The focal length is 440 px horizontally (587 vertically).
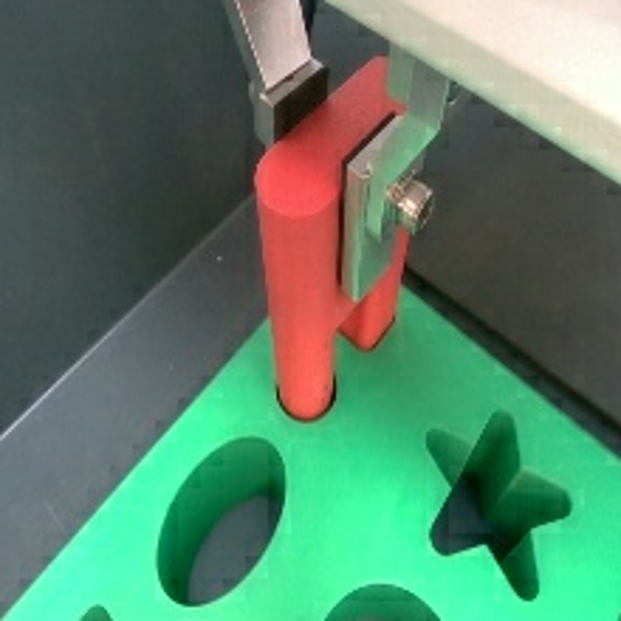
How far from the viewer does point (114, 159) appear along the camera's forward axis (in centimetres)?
24.2

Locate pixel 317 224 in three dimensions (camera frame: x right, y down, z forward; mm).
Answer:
(2, -17, 115)

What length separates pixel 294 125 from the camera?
13.0 cm

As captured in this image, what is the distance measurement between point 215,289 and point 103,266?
6.7cm

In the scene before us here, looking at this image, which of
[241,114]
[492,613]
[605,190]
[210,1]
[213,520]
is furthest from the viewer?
[241,114]

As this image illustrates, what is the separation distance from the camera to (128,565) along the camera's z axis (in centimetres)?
15.6

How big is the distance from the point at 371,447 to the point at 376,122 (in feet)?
0.317

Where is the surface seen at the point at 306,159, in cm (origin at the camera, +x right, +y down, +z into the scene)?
(-0.1, -3.1, 12.2)

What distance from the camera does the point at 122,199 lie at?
252 millimetres

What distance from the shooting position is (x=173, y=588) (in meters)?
0.172

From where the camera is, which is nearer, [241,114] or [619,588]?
[619,588]

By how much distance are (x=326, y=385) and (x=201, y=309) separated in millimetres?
127

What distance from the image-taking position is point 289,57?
12.6cm

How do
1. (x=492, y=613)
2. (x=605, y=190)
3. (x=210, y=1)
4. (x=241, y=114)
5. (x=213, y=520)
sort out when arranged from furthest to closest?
(x=241, y=114), (x=210, y=1), (x=605, y=190), (x=213, y=520), (x=492, y=613)

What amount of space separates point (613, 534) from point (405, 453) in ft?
0.257

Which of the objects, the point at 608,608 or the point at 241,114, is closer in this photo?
the point at 608,608

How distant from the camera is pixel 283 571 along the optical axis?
6.11 inches

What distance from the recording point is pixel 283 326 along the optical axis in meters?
0.145

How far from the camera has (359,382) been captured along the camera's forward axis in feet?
0.632

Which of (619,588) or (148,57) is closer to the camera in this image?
(619,588)

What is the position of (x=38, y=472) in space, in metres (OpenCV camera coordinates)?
(-0.142, 0.063, 0.223)

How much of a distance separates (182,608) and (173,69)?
0.211 m

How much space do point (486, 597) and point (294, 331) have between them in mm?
97
